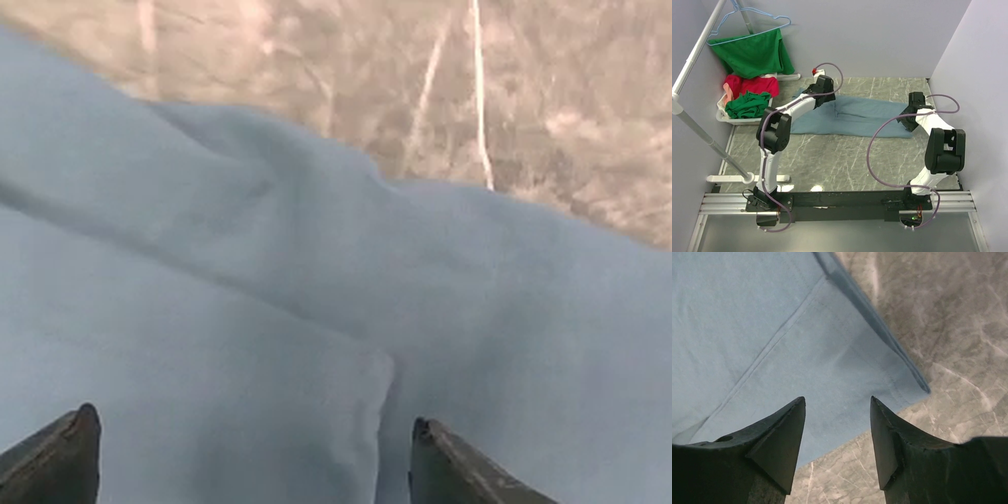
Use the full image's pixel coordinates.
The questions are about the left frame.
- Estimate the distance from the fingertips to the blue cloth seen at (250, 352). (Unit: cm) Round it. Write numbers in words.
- Eight centimetres.
